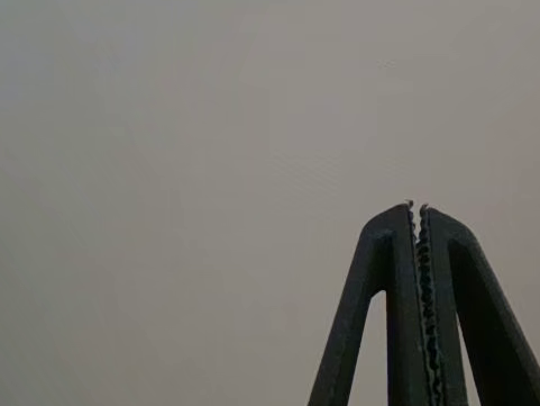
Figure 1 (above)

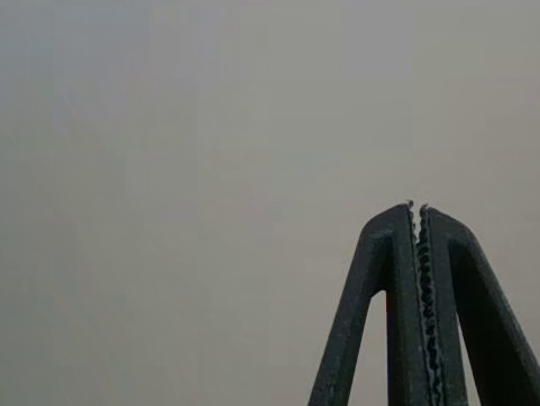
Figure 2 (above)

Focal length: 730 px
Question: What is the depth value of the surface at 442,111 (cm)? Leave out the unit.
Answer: 52.2

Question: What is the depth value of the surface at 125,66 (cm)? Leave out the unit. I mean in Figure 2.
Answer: 49.3

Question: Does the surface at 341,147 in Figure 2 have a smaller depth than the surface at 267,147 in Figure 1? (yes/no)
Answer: no

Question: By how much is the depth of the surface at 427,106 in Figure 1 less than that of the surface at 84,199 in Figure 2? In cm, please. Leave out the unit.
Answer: 13.2

